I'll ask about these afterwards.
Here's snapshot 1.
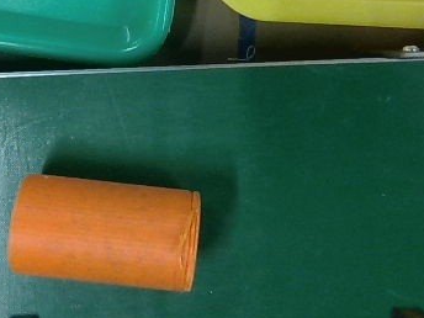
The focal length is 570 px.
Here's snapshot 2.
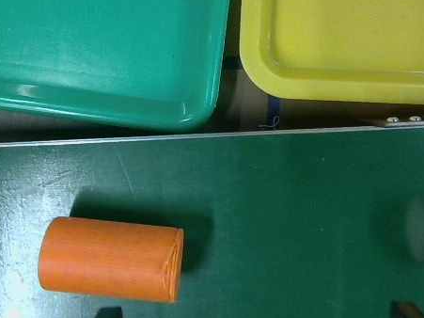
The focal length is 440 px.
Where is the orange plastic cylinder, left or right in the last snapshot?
left
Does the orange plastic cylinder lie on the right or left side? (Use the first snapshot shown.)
left
